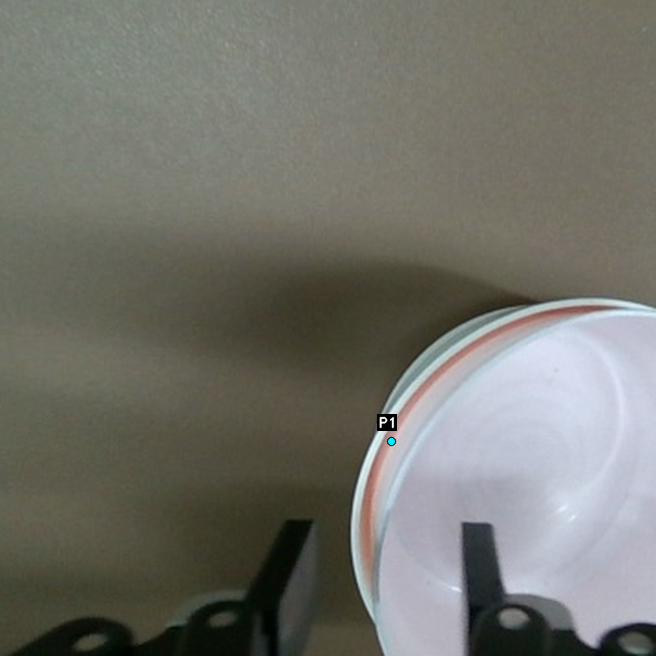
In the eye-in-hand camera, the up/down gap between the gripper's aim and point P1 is 0.026 m up.
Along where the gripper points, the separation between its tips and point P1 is 0.008 m.
